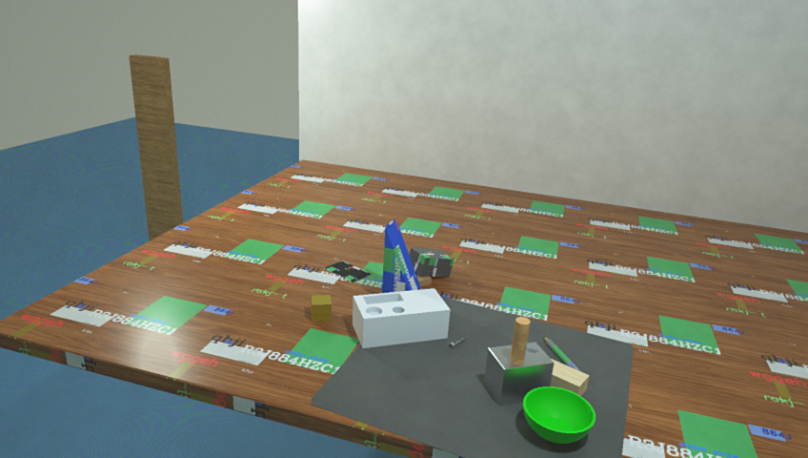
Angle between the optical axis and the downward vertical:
68 degrees
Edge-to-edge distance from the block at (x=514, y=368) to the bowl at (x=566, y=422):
0.02m
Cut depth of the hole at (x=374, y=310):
0.01m
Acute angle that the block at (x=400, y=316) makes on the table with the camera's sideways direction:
17 degrees
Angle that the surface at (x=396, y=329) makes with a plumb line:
0 degrees
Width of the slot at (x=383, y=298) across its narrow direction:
0.03m
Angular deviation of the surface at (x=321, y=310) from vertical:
0 degrees
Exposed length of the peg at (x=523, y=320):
0.07m
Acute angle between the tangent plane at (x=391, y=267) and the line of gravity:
0 degrees
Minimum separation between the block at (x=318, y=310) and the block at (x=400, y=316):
0.04m
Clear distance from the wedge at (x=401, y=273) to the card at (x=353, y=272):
0.08m
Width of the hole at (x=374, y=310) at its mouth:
0.03m
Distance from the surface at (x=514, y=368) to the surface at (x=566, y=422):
0.10m
